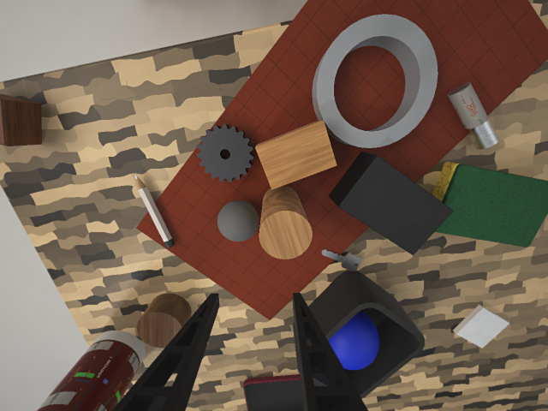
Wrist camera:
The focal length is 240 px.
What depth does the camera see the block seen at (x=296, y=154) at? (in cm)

Close to 20.6 centimetres.

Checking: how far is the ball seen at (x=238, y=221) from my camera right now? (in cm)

About 22.7 centimetres from the camera.

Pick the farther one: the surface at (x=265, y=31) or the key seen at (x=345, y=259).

The key seen at (x=345, y=259) sits farther back.

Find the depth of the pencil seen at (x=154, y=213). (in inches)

It's about 10.1 inches away.

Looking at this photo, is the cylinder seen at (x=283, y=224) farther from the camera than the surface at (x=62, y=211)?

Nope.

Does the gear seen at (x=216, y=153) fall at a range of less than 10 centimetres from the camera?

Nope.

